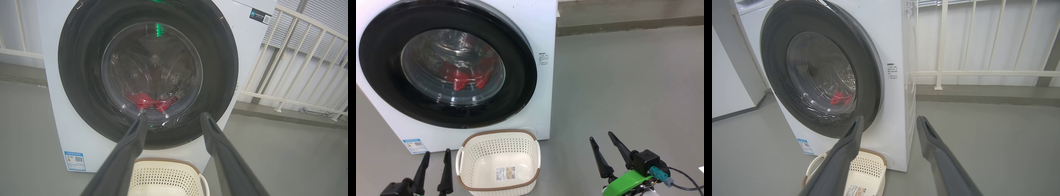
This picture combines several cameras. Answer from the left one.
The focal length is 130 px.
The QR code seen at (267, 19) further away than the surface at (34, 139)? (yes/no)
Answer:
No
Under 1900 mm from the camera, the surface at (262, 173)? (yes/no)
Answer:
Yes
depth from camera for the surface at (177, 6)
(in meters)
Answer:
0.303
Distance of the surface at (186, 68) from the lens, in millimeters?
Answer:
445
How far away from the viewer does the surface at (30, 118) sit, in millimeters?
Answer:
799
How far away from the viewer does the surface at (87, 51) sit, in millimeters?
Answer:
335
